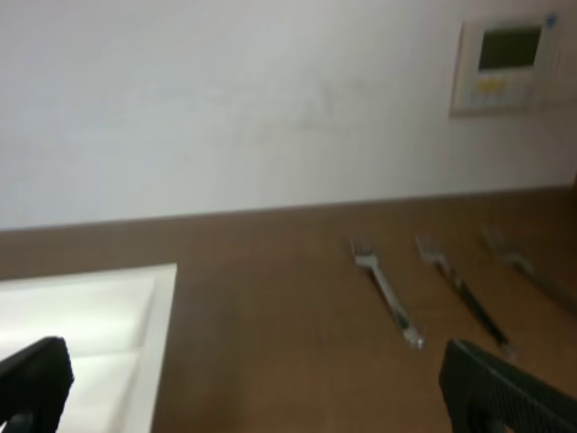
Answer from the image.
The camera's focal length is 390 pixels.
Operator: Based on this photo, what's the distance between pixel x=112, y=375 and pixel x=286, y=411? Give it in cm. Leave out the unit.
Robot: 14.0
Operator: Can you tell how far pixel x=545, y=67 is from the camera? Give it in cm. Leave out the unit.
Robot: 61.0
Operator: What's the additional depth of pixel x=39, y=18 compared with pixel x=106, y=310? Give it in cm. Leave out the unit.
Robot: 11.1
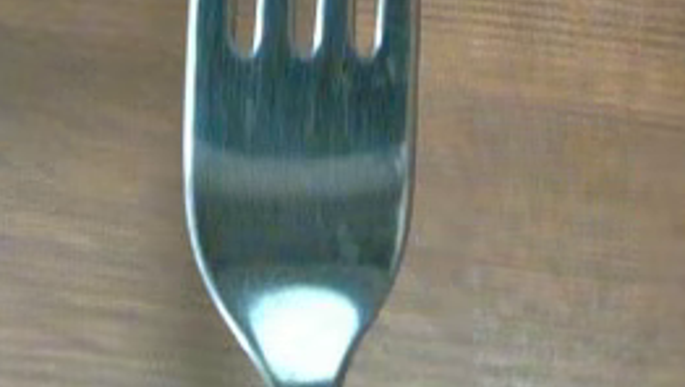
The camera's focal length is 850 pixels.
Operator: Based on this photo, what's the distance between pixel x=427, y=220 and pixel x=448, y=1? Give it in cm. Leave out the unit.
Robot: 4.1
Operator: Can you tell how far pixel x=118, y=142 is from the camera? Give it in cm. Leave out the unit.
Robot: 15.4
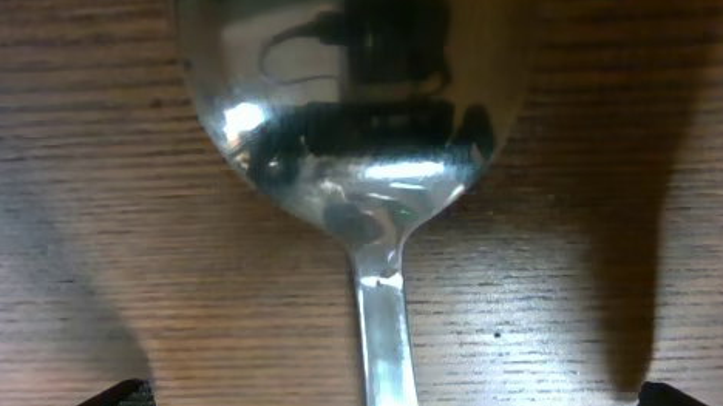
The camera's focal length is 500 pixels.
Operator: Based on this photo, what's the distance between pixel x=644, y=30 and pixel x=586, y=311? Give it in cm. Leave out the unit.
Robot: 4.8
Operator: Can you tell how far pixel x=586, y=311 is from the camera? Give it in cm. Leave out the unit.
Robot: 8.7
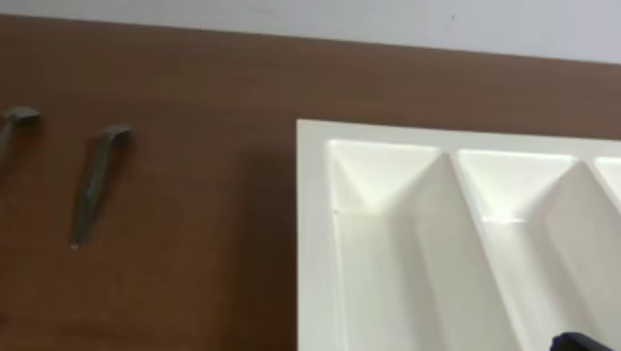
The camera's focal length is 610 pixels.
Operator: Based on this photo, what's the distance between pixel x=142, y=38 and pixel x=439, y=256? Give it in cm. Leave out the unit.
Robot: 38.0
Operator: Can you tell how far pixel x=142, y=38 is from the camera? Give it in cm. Leave out the unit.
Robot: 58.0
